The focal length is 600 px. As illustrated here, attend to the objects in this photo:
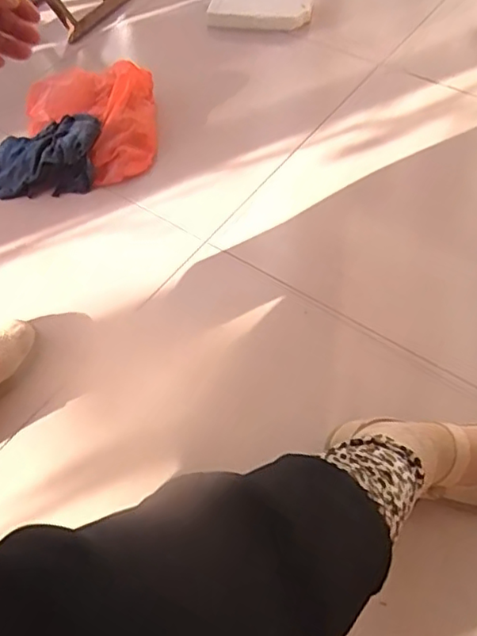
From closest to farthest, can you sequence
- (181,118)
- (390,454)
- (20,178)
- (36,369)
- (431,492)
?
(390,454) < (431,492) < (36,369) < (20,178) < (181,118)

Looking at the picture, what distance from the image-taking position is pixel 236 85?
1.354 meters

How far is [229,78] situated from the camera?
137.7cm

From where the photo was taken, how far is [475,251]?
1.251m

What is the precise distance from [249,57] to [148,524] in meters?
1.315

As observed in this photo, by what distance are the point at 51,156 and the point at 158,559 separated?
0.882 m

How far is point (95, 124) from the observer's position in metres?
1.086

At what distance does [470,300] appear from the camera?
1275 millimetres

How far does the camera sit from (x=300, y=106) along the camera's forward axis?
1381 millimetres

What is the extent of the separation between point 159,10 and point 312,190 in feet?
2.374

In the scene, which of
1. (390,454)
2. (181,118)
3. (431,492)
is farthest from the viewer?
(181,118)

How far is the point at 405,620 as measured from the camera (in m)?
0.685

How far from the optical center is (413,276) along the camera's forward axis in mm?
1319

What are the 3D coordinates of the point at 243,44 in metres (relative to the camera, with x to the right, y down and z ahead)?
(0.012, -0.665, 1.418)

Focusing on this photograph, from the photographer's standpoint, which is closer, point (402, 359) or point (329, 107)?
point (402, 359)

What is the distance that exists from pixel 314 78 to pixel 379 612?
114.1cm

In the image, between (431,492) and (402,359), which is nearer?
(431,492)

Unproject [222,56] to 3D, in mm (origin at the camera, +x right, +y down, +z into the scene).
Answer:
(-39, -629, 1401)

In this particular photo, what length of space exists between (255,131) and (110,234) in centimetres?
50.2

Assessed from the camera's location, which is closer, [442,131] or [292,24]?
[442,131]

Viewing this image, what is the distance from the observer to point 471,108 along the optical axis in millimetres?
1223

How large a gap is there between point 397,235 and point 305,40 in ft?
1.804

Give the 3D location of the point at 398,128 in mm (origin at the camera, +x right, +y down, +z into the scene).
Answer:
(317, -376, 1177)
